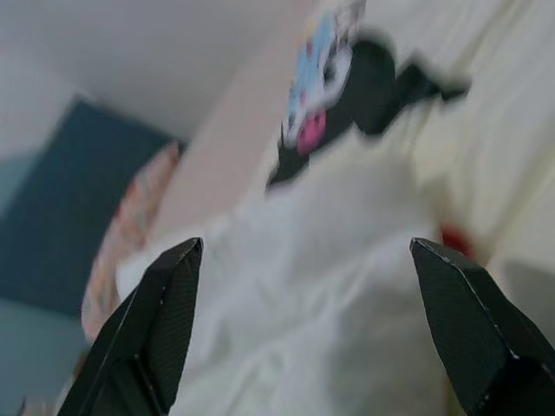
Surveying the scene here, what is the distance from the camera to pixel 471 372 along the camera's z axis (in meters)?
0.078

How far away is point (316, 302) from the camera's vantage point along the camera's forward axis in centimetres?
15.8

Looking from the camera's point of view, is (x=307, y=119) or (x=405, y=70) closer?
(x=405, y=70)

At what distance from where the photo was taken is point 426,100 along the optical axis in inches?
9.15

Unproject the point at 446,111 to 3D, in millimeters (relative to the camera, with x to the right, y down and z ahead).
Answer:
(104, -56, 214)

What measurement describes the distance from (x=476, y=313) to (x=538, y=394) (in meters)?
0.017

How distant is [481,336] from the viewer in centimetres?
7.5

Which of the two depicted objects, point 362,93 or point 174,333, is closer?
point 174,333

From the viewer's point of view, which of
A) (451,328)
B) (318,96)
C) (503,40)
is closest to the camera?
(451,328)

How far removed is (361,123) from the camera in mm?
285

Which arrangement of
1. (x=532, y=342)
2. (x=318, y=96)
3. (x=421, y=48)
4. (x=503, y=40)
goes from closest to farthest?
(x=532, y=342), (x=503, y=40), (x=421, y=48), (x=318, y=96)

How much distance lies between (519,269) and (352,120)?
0.193 m

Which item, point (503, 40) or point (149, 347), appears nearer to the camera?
point (149, 347)

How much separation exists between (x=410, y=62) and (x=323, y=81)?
0.122m

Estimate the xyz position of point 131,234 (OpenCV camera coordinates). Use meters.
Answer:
(-0.450, 0.098, 1.092)

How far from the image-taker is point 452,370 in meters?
0.087

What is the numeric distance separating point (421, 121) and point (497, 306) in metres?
0.178

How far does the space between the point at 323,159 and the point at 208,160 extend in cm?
56.2

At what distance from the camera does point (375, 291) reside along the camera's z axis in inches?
5.32

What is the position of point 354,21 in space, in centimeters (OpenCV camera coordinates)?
(7.5, -17.6, 33.9)

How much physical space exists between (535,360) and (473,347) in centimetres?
1.4

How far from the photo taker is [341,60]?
346mm

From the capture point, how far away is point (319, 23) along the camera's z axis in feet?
1.346
